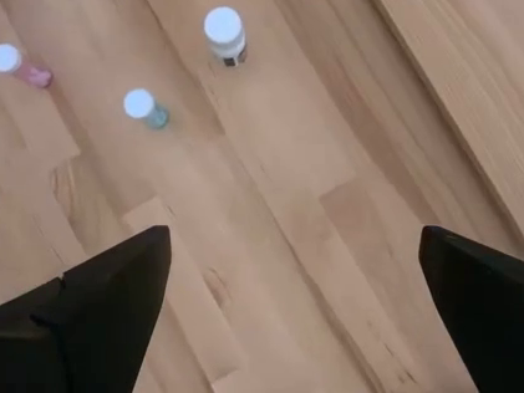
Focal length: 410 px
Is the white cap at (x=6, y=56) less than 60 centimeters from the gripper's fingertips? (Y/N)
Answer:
Y
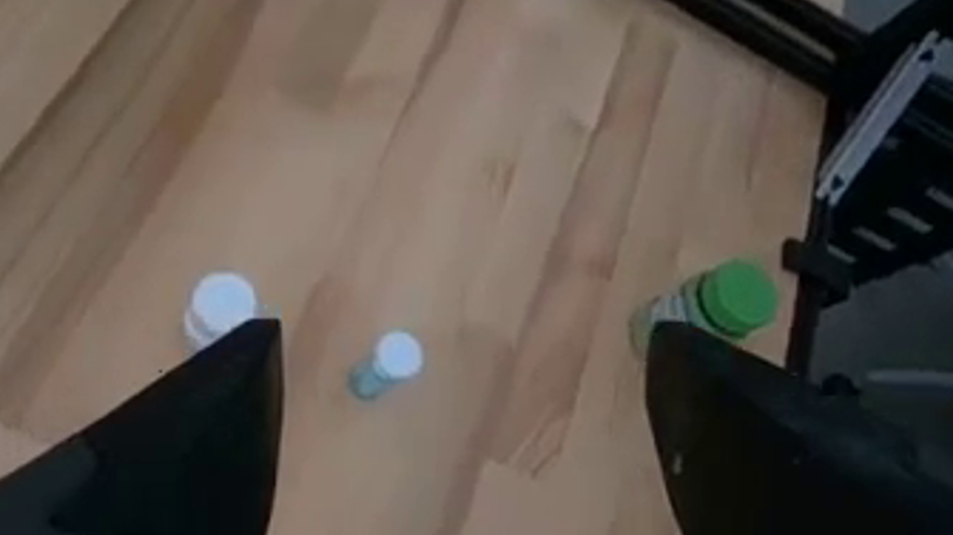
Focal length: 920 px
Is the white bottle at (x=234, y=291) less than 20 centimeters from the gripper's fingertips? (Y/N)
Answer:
N
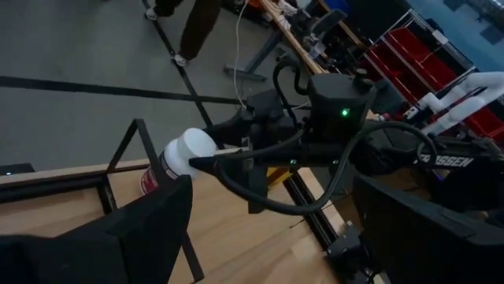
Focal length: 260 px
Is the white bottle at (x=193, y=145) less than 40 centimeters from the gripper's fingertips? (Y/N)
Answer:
Y
